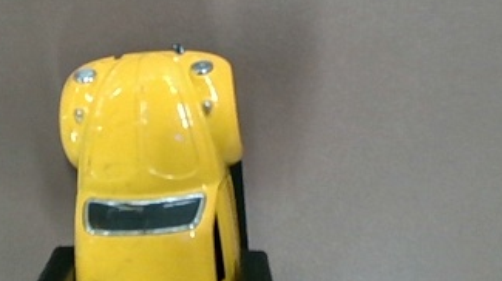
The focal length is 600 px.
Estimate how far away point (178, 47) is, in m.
0.167
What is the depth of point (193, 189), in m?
0.140
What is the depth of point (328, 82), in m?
0.170
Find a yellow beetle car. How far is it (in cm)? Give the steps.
Pixel: (149, 128)
Opposite edges: (75, 249), (240, 232)
Size in pixels = sqrt((240 - 75)^2 + (249 - 232)^2) = 166 px
Real size ≈ 4.0 cm
Distance from the camera = focal length * real size / size in pixels = 600 * 4.0 / 166 = 14.5 cm
